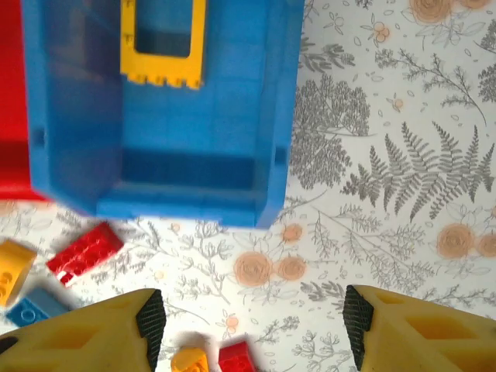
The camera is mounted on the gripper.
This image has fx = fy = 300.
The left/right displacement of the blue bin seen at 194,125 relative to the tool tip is 2.0in left.
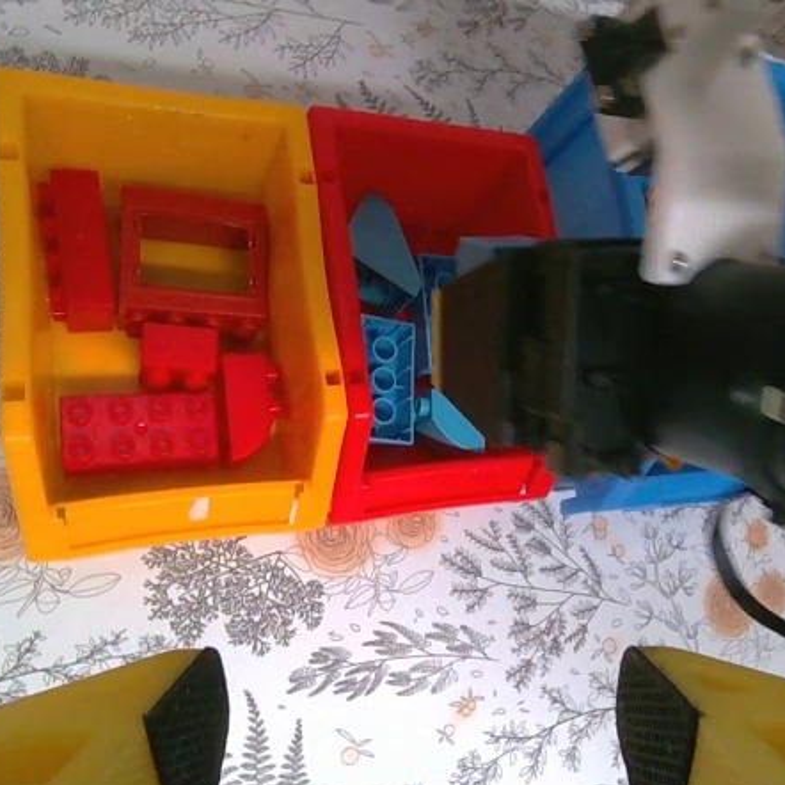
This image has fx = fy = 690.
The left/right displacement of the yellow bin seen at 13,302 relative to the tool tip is 5.4in left.
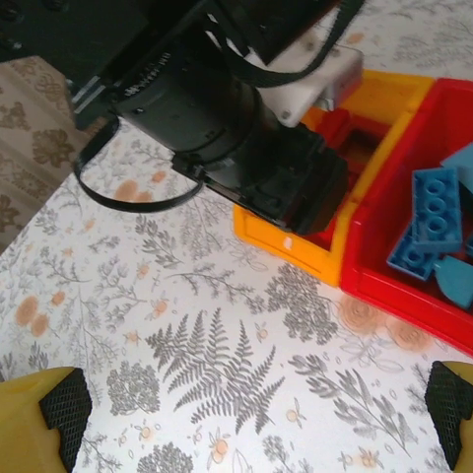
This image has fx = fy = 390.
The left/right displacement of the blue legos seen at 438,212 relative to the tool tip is 5.3in right.
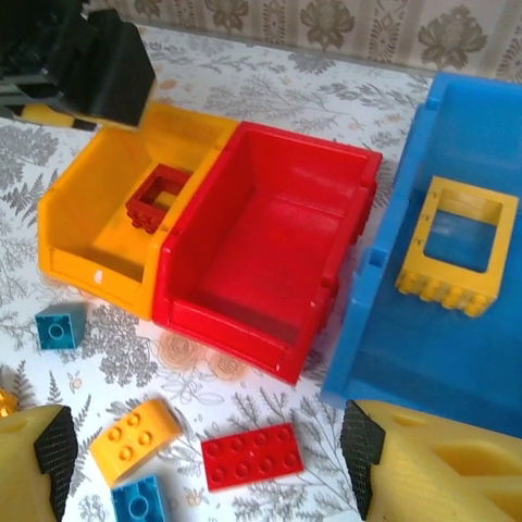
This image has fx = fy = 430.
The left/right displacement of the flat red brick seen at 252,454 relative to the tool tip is 1.3in right.
